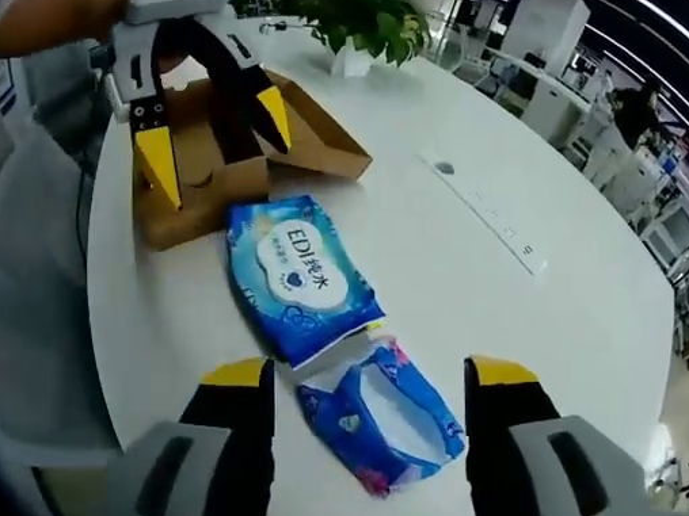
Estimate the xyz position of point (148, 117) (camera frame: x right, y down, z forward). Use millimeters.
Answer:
(-114, -76, 119)

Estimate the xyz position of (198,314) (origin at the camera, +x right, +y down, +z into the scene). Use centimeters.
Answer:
(-15.3, 6.2, 26.9)

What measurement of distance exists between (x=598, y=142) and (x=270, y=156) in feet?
9.04

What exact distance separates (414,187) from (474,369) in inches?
14.96

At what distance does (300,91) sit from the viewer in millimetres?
481

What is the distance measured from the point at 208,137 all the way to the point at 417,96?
0.56 meters

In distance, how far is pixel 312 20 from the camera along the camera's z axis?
0.54 meters

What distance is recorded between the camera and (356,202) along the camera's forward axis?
1.296 feet

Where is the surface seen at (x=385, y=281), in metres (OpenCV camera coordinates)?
(0.048, 0.027, 0.330)

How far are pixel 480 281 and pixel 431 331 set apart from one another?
4.30 inches

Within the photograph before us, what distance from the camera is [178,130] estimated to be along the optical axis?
16.99 inches

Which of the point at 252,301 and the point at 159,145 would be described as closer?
the point at 159,145

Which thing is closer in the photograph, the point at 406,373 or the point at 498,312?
the point at 406,373

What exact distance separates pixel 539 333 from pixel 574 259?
21.6cm

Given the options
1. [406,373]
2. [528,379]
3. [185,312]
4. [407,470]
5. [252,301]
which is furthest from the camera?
[185,312]

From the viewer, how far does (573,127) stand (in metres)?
2.12

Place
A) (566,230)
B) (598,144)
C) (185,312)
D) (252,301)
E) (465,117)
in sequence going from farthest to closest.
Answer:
(598,144), (465,117), (566,230), (185,312), (252,301)

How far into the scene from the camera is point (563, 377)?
27.5cm

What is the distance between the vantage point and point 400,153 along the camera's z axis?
489 millimetres

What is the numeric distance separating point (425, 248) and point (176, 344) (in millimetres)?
319

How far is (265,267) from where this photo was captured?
10.54 inches

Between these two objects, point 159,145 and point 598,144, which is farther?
point 598,144

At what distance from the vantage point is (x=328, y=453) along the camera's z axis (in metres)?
0.21
